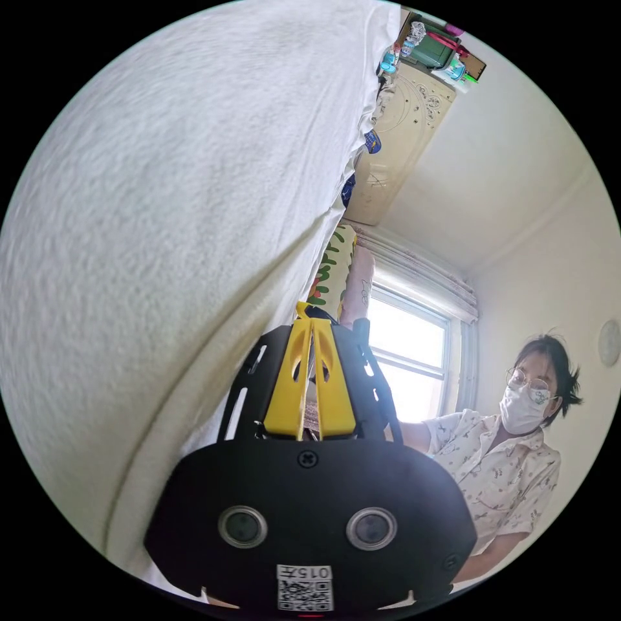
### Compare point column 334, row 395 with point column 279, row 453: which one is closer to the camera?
Point column 279, row 453.

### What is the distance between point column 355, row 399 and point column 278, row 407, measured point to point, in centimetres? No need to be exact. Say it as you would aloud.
Three centimetres.

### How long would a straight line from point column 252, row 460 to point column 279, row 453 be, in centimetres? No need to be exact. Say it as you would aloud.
One centimetre.

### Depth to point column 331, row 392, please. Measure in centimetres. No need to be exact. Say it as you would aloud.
Seven centimetres.

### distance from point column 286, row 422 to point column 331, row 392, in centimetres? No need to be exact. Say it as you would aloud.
Two centimetres.

